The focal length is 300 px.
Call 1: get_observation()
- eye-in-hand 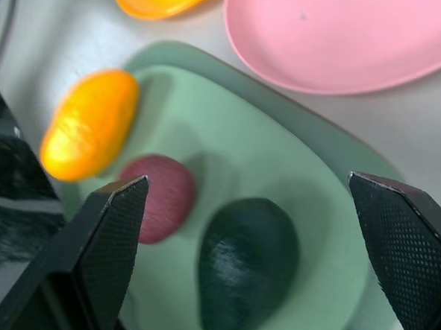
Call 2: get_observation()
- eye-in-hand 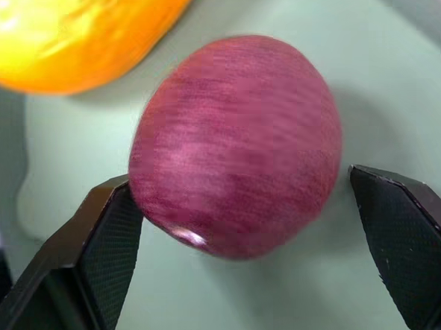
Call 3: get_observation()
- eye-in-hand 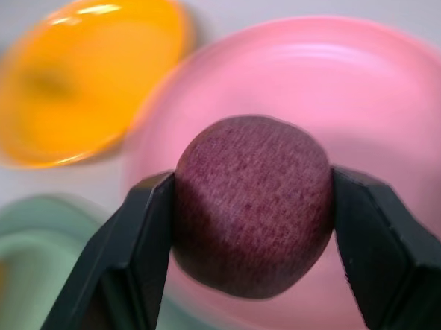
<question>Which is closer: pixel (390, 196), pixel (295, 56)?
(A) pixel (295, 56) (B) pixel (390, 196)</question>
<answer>B</answer>
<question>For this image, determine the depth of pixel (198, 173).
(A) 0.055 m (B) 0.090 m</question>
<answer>B</answer>
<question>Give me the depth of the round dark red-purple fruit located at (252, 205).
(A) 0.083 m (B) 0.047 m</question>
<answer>A</answer>
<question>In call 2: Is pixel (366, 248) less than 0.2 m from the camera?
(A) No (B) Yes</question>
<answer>B</answer>
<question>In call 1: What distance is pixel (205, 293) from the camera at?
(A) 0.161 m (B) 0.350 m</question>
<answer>A</answer>
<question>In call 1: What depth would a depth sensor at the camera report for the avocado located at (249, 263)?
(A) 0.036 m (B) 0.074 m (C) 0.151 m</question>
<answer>C</answer>
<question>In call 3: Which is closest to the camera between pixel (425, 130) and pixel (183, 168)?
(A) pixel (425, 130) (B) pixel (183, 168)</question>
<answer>B</answer>
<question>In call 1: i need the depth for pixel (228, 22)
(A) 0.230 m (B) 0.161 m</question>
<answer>A</answer>
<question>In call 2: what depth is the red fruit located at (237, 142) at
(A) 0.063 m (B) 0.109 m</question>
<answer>A</answer>
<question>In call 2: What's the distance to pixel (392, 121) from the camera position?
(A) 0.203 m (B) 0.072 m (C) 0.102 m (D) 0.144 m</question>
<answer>C</answer>
